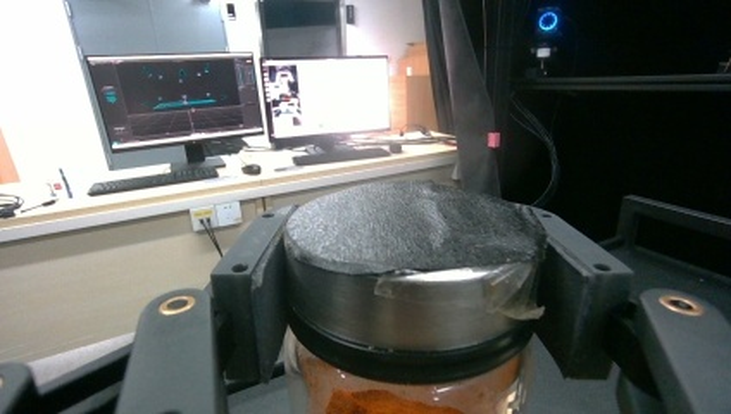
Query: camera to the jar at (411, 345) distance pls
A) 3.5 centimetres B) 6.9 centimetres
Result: B
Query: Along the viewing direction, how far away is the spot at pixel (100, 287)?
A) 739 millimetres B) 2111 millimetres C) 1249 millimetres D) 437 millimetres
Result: C
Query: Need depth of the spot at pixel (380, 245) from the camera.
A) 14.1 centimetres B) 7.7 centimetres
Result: B
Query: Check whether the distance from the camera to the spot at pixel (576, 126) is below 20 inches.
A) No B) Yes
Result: A
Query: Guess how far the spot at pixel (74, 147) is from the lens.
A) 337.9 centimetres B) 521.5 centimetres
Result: A
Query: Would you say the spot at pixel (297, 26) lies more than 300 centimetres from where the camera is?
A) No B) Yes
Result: B
